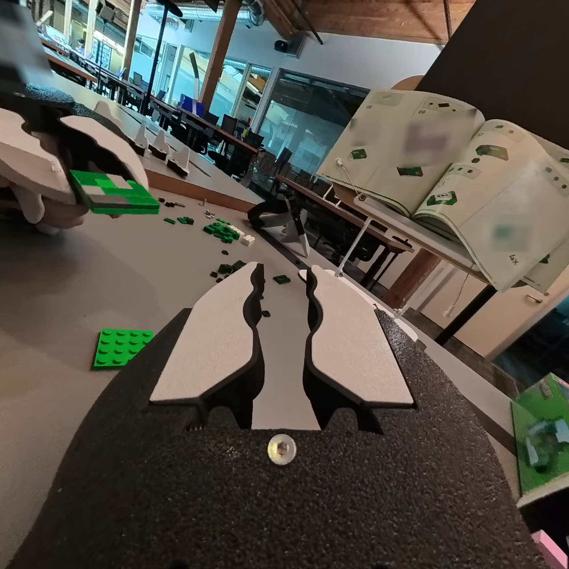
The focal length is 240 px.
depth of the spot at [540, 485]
21.3 centimeters.
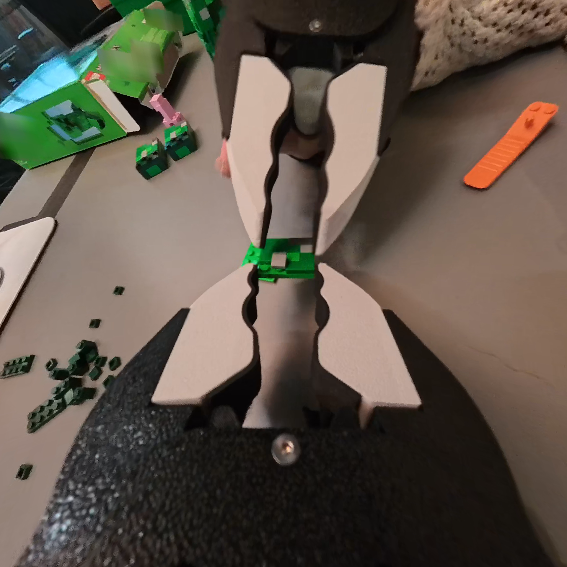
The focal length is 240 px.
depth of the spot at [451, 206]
15.8 centimeters.
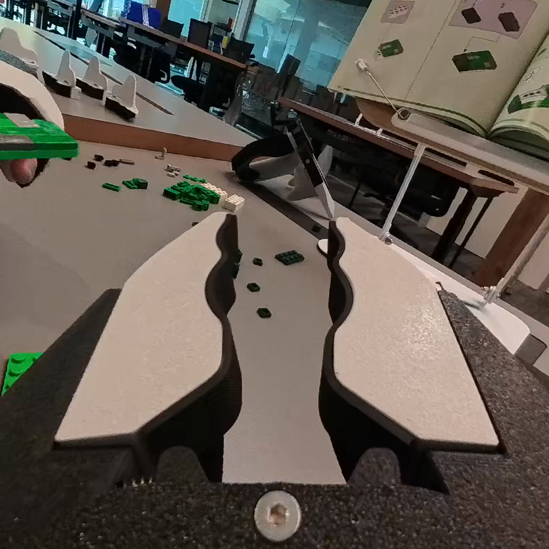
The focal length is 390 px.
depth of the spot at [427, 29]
37.9 centimeters.
